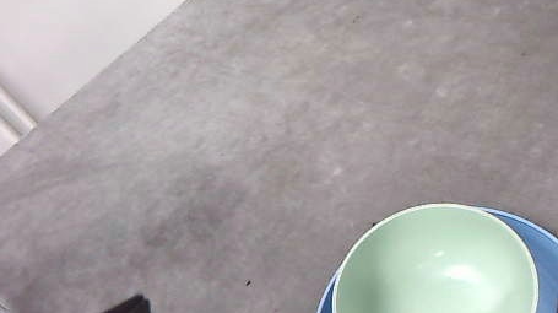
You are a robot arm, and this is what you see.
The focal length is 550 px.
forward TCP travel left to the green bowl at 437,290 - 10.0 in
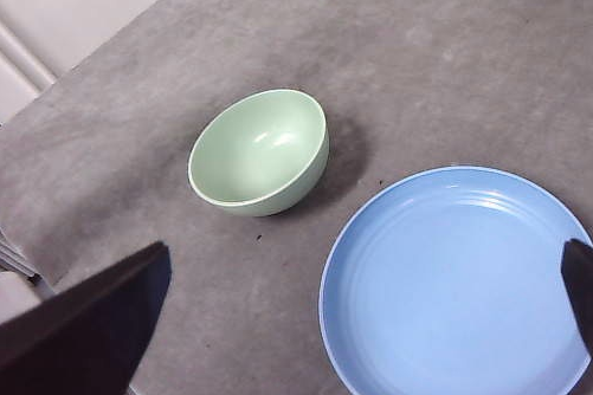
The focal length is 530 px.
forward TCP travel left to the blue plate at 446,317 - 8.0 in
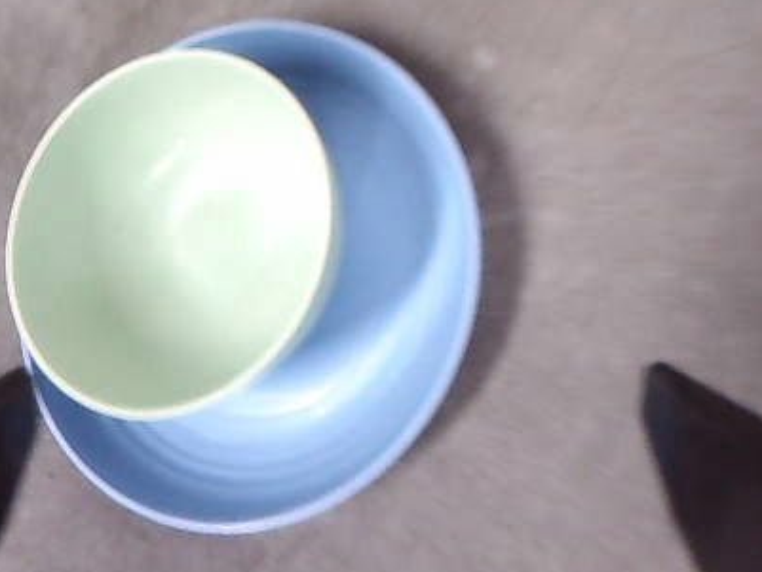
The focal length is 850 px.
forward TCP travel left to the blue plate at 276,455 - 6.4 in
